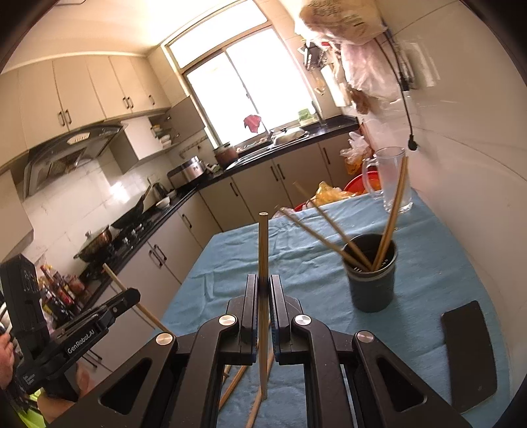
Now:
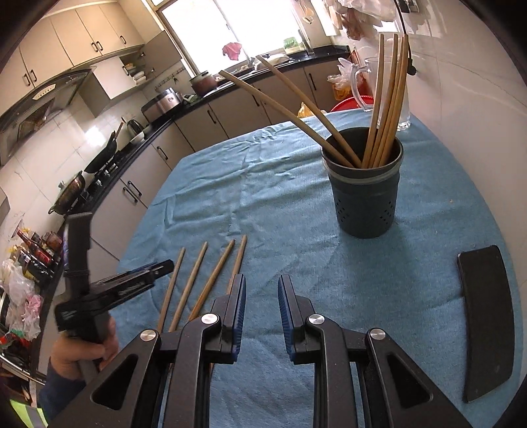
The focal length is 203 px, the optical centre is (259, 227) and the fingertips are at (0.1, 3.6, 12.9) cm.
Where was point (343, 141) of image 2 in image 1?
[355, 248]
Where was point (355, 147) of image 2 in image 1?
[365, 248]
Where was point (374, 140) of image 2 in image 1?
[379, 246]
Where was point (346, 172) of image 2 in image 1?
[358, 274]
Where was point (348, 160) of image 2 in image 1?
[360, 262]
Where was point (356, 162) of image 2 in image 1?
[366, 263]
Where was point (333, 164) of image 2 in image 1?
[349, 267]
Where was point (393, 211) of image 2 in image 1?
[392, 291]
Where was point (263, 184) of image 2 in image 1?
[293, 271]
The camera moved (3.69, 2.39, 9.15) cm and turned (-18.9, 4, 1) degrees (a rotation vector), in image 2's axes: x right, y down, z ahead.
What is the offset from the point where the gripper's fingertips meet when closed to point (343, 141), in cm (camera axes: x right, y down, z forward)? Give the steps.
Same point in image 1: (355, 248)
Lens distortion: too large to triangulate
Depth ≈ 18.2 cm
Right of the camera ≈ 8.6 cm
Down from the camera ≈ -8.9 cm
Offset = (right, down, depth) - fingertips = (8.6, -8.9, 18.2) - (0.1, 3.6, 12.9) = (8.5, -12.5, 5.3) cm
Between the fingers? no
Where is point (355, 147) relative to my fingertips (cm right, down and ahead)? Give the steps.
Same point in image 1: (365, 248)
Lens distortion: too large to triangulate
Depth ≈ 19.4 cm
Right of the camera ≈ 10.7 cm
Down from the camera ≈ -8.9 cm
Offset = (right, down, depth) - fingertips = (10.7, -8.9, 19.4) - (0.1, 3.6, 12.9) = (10.6, -12.5, 6.5) cm
Between the fingers? no
